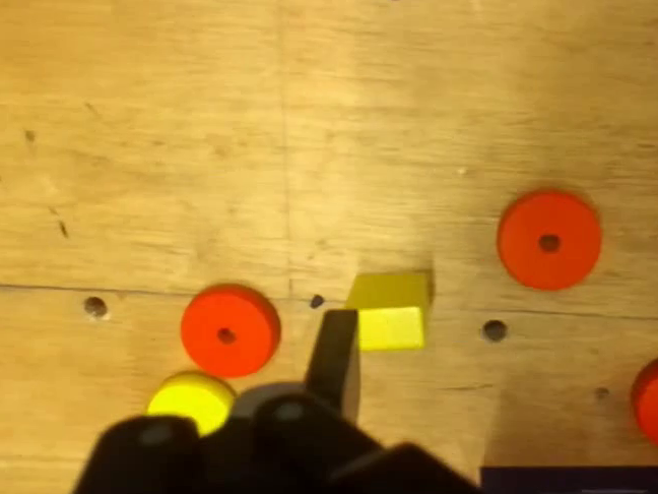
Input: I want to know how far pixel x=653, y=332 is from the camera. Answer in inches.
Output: Pixel x=653, y=332 sits about 11 inches away.
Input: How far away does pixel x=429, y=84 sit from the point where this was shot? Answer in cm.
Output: Somewhere near 26 centimetres.
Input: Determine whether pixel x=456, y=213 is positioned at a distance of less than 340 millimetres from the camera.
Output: yes
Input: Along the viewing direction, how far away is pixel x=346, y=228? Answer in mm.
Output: Depth: 280 millimetres.
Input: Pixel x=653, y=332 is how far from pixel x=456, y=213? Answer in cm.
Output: Around 9 centimetres, point to point.
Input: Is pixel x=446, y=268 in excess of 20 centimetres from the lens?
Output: yes
